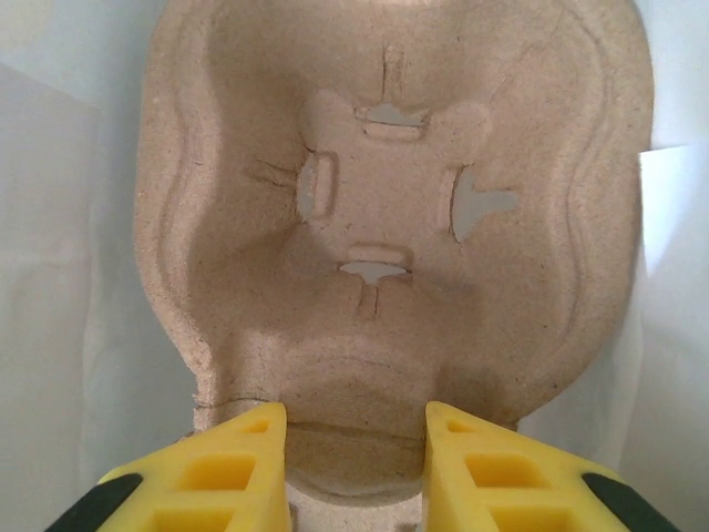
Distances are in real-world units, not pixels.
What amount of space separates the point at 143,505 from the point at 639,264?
0.310ft

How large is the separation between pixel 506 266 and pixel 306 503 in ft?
0.225

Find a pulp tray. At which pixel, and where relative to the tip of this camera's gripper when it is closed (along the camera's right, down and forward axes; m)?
[388, 222], offset (0.008, -0.047, 0.032)

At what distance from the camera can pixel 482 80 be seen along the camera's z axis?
108 mm

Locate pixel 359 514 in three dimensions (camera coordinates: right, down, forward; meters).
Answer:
(0.000, 0.055, 0.093)

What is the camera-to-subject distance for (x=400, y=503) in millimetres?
92

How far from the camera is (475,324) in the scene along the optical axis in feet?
0.345

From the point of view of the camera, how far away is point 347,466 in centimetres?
8.8

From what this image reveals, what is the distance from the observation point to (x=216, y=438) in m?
0.074

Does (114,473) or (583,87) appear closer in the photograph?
(114,473)

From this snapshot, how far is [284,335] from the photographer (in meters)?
0.095

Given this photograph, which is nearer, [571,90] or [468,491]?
[468,491]

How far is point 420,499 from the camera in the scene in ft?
0.301

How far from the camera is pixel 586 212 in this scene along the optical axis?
86 millimetres

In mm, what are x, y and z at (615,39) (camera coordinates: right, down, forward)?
(49, -43, 82)

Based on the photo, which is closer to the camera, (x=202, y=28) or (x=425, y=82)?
(x=202, y=28)

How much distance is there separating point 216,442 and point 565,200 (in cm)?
8.1

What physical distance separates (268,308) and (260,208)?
2.5 centimetres
